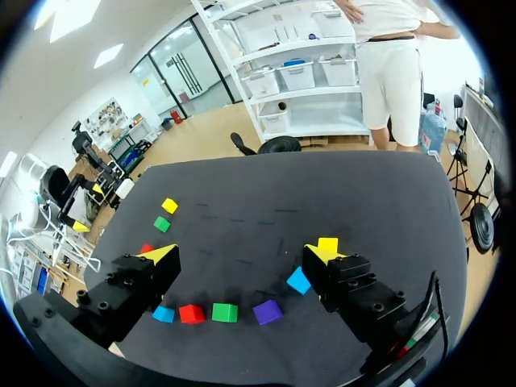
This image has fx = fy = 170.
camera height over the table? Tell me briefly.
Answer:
The camera is 0.27 m above the table.
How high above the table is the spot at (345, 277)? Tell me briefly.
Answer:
Measured up from the table, the spot at (345, 277) is at 0.19 m.
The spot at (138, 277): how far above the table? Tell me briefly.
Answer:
Relative to the table, the height of the spot at (138, 277) is 0.23 m.
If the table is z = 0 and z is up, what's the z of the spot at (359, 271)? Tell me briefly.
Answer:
Relative to the table, the height of the spot at (359, 271) is 0.19 m.
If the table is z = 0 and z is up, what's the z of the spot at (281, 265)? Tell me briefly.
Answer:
The spot at (281, 265) is 0.00 m above the table.
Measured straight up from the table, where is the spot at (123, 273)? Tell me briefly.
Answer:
Relative to the table, the height of the spot at (123, 273) is 0.23 m.
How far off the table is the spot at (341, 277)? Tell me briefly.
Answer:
The spot at (341, 277) is 0.19 m above the table.
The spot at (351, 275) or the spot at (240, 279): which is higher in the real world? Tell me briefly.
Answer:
Of the spot at (351, 275) and the spot at (240, 279), the spot at (351, 275) is higher.
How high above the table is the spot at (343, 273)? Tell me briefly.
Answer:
Relative to the table, the height of the spot at (343, 273) is 0.19 m.
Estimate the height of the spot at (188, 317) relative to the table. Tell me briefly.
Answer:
Relative to the table, the height of the spot at (188, 317) is 0.03 m.
